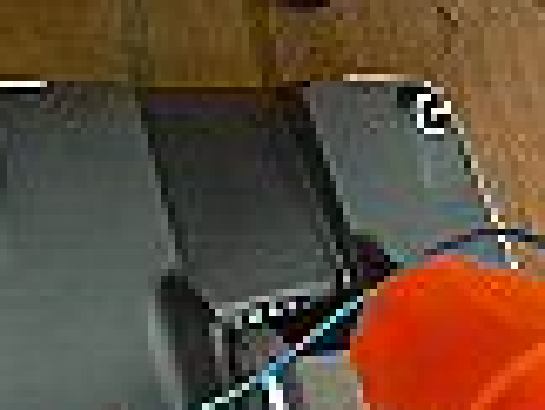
Operator: Taking depth into account, what's the distance between the spot at (467, 272) and the spot at (420, 332)?
(a) 1.3 centimetres
(b) 0.3 centimetres
(c) 2.4 centimetres
(d) 0.6 centimetres
Robot: (c) 2.4 centimetres
Operator: Figure out whether the spot at (171, 110) or the spot at (420, 332) is nearer the camera.
(a) the spot at (171, 110)
(b) the spot at (420, 332)
Robot: (b) the spot at (420, 332)
Operator: What's the depth to the spot at (400, 218)?
(a) 186.8 centimetres
(b) 40.4 centimetres
(c) 112.1 centimetres
(d) 67.3 centimetres
Robot: (d) 67.3 centimetres
Operator: Quick one: depth of the spot at (218, 285)?
(a) 56.5 centimetres
(b) 36.8 centimetres
(c) 23.9 centimetres
(d) 15.6 centimetres
Robot: (a) 56.5 centimetres
Operator: Verify: the spot at (460, 205) has smaller depth from the camera than the spot at (10, 373).
(a) No
(b) Yes
Robot: (a) No
Operator: Estimate the real-world distance between the spot at (10, 373) and the spot at (400, 218).
(a) 23.2 centimetres
(b) 73.8 centimetres
(c) 13.0 centimetres
(d) 41.4 centimetres
Robot: (d) 41.4 centimetres
Operator: The spot at (467, 272) is how far from the camera?
(a) 3.6 centimetres
(b) 15.4 centimetres
(c) 7.5 centimetres
Robot: (b) 15.4 centimetres
Operator: How far do you reckon the spot at (460, 205) is from the spot at (171, 110)?
(a) 36.2 centimetres
(b) 74.7 centimetres
Robot: (a) 36.2 centimetres
